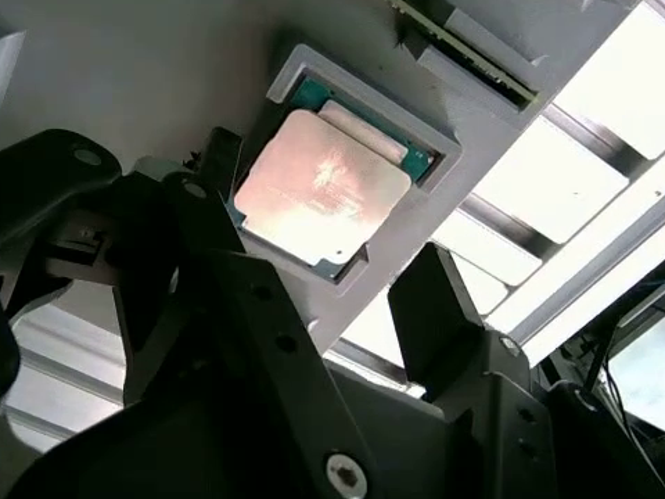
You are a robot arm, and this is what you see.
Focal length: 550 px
**How much more distant than the surface at (215,190) is the surface at (252,189)?**
About 4.9cm.

**Is the surface at (93,430) set back farther from the camera than the surface at (413,147)?**
No.

**Along the viewing direction, how far away is the surface at (601,69)?**
About 17.0cm.

**depth from camera for the surface at (13,47)**
About 14.9cm.

**I need to know: is the surface at (158,440) over 9.6cm from the camera?**
No.

**Tell me the distance between the surface at (93,430) and the surface at (601,69).**
About 17.0cm.

**Could you work out the distance between the surface at (13,47) and the surface at (215,190)?**
About 8.8cm.

